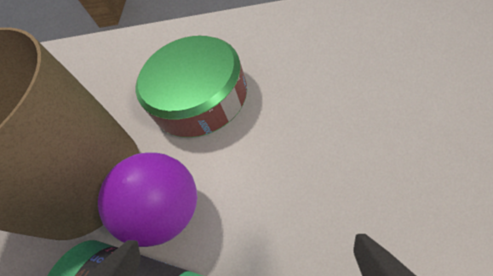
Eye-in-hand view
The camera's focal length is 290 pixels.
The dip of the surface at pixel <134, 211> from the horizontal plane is 36°.
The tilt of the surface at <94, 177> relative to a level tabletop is 88°.
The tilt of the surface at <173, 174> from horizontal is 53°.
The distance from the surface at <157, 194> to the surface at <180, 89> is 3.5 inches.
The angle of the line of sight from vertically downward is 33°.
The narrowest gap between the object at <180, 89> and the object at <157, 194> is 1.2 inches.
